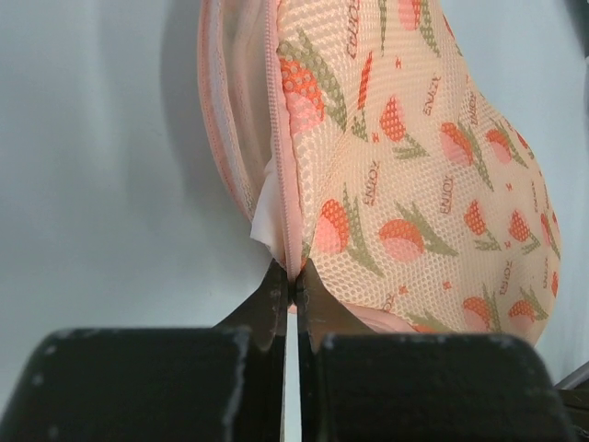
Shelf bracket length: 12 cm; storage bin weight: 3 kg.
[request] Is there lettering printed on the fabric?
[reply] Yes, there is.
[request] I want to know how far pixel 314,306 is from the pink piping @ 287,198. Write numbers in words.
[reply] Forty millimetres
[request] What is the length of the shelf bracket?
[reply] The shelf bracket is 12 cm long.
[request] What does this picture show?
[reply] A black two-fingered gripper is pinching the edge of a peach-coloured mesh fabric item with a printed pattern, above a pale surface.
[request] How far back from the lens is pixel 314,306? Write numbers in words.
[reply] Ninety-three millimetres
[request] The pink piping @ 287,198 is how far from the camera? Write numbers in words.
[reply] One hundred nineteen millimetres
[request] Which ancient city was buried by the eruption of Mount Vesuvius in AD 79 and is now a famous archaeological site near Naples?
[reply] The city was Pompeii.
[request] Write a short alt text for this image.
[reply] Robot gripper holding a patterned fabric pouch by its edge.
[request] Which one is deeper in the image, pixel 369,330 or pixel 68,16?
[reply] Pixel 68,16
